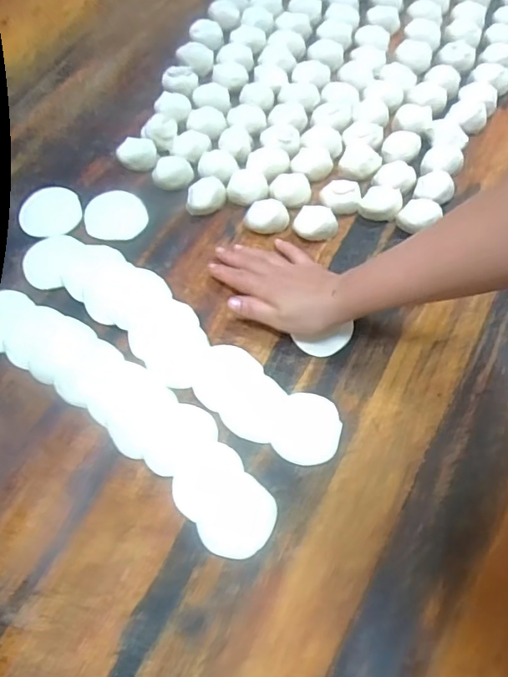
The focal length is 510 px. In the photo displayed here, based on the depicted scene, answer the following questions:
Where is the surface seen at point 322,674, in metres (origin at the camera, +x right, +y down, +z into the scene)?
(0.055, 0.270, 0.410)

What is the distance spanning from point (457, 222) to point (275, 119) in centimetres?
33.4

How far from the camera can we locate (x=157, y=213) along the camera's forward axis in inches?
23.76

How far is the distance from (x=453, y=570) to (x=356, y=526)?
8.8 centimetres

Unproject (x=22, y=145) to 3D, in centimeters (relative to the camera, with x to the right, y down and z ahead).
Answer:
(-30.0, -25.0, 66.2)

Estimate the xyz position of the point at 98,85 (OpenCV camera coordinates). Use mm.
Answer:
(-216, -350, 708)

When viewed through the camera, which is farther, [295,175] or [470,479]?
[295,175]

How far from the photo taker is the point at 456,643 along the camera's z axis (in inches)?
16.49

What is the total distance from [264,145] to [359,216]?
0.144m

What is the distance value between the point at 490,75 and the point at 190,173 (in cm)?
41.5

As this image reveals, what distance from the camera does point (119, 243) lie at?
1.916 feet

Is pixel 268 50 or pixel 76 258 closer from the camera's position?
pixel 76 258

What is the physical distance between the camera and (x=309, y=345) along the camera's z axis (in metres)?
0.527

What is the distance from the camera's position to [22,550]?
0.454 meters

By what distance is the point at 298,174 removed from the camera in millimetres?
596

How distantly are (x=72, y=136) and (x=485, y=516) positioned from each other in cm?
65.0

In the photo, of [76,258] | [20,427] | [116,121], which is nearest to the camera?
[20,427]

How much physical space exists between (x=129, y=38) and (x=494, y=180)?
55.4 cm

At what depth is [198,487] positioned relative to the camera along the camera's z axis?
0.468 meters

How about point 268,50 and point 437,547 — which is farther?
point 268,50

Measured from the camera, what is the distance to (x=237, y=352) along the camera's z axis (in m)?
0.518

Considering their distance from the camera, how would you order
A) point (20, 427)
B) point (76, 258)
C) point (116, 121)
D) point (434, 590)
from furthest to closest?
point (116, 121) → point (76, 258) → point (20, 427) → point (434, 590)

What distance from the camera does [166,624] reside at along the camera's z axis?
0.426 m
